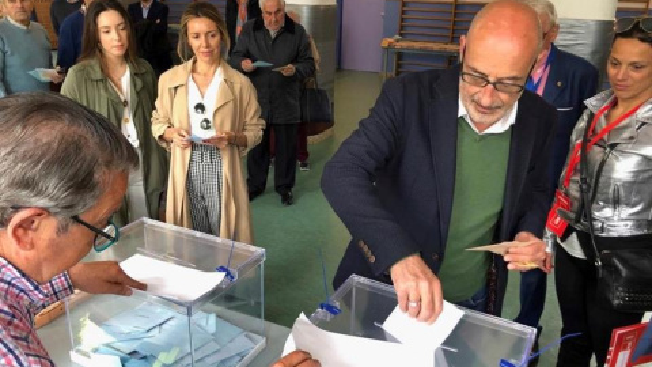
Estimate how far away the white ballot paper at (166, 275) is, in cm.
141.1
